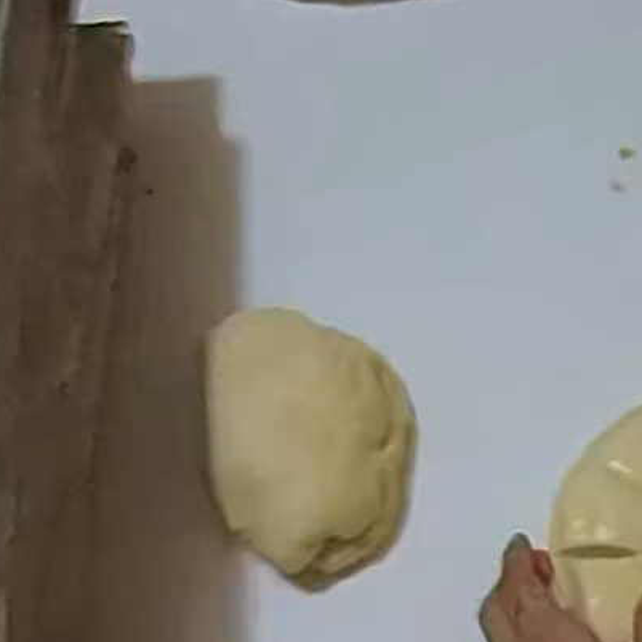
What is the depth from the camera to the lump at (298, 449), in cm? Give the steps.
Edge pixels: (305, 315), (305, 591)
True span across the line of sight: about 13.8 cm
Span in the image = 591 - 315 = 276 px
Focal length: about 1120 px
Depth = focal length * true span / span in the image = 1120 * 13.8 / 276 = 56.0 cm
